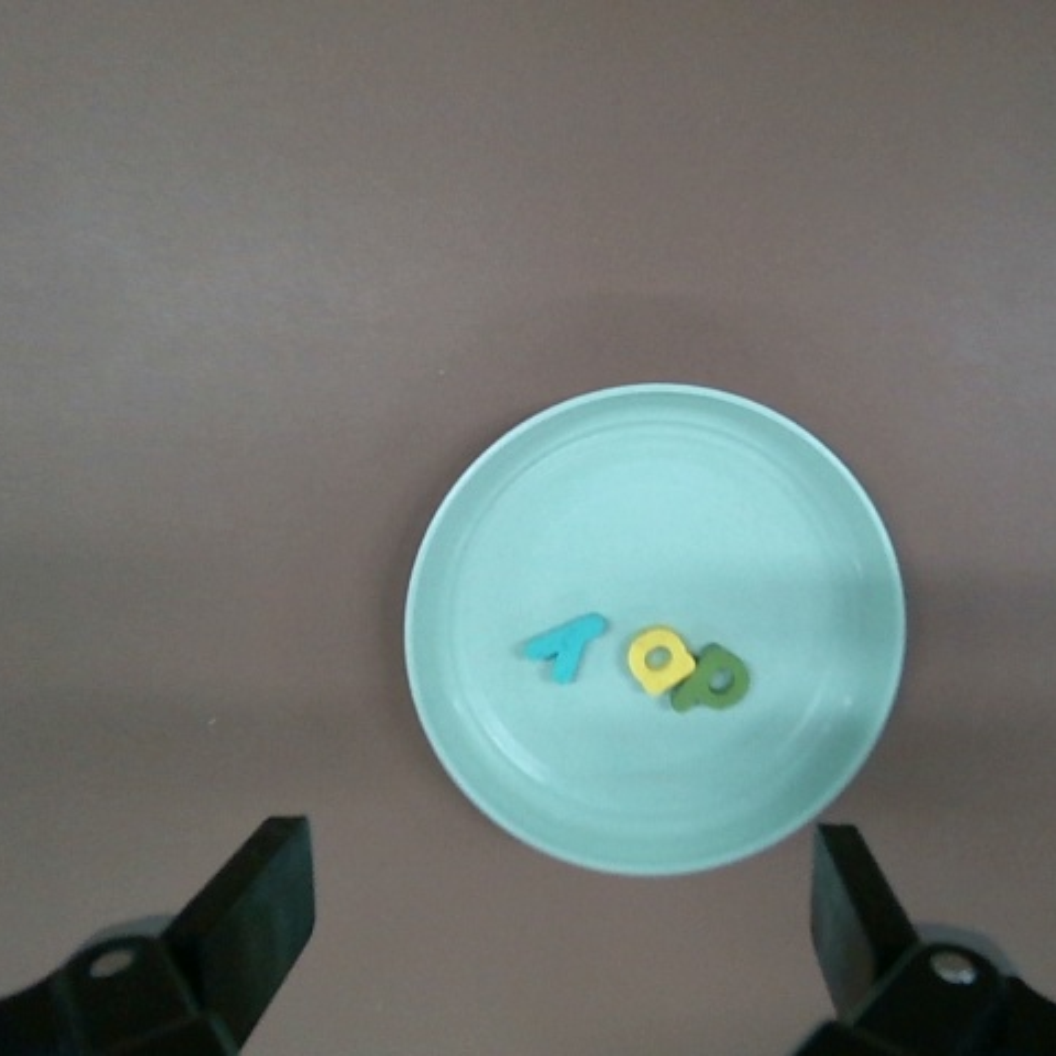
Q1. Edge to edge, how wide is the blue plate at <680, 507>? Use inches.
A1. 7.7 in

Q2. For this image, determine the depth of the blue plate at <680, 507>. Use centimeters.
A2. 35.1 cm

